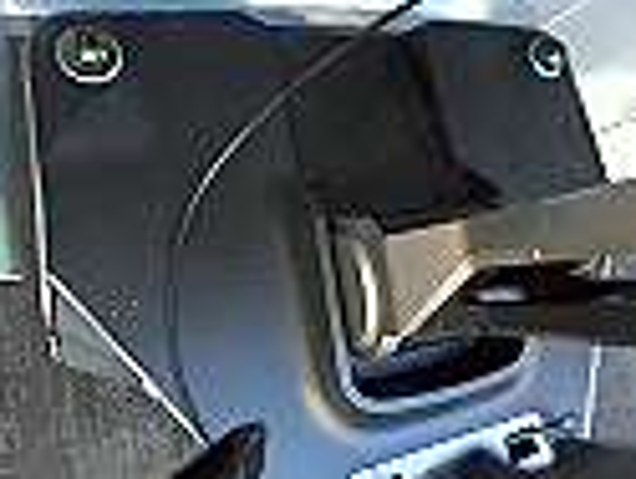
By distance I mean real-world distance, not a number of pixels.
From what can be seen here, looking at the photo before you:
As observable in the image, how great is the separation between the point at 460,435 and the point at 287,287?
0.22 metres

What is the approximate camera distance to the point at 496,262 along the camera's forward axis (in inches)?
10.04

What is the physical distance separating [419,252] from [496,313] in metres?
0.06

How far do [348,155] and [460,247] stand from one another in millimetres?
259

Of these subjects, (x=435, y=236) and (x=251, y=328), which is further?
(x=251, y=328)

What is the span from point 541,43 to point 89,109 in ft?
1.80

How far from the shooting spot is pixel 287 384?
396 mm

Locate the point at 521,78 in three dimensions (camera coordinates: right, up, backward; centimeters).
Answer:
(26.0, 20.5, -58.6)

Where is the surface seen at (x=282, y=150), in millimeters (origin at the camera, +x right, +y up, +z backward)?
(-35, 88, -454)

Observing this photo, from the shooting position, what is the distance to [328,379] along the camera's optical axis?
0.40m

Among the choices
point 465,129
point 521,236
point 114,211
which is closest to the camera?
point 521,236

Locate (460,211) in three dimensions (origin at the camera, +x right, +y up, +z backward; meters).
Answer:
(0.128, 0.025, -0.410)

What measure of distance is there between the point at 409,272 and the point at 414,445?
0.657 feet

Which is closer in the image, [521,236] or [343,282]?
[521,236]

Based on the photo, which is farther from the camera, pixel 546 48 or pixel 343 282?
pixel 546 48

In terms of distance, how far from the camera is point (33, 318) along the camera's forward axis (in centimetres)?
62.5

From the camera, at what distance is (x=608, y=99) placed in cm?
69.9

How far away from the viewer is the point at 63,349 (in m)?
0.41

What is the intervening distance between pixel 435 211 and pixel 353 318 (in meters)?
0.12

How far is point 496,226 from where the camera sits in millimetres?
250

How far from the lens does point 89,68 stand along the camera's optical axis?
1.325 ft

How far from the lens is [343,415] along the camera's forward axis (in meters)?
0.40

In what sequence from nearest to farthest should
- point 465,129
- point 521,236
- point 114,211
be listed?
1. point 521,236
2. point 114,211
3. point 465,129
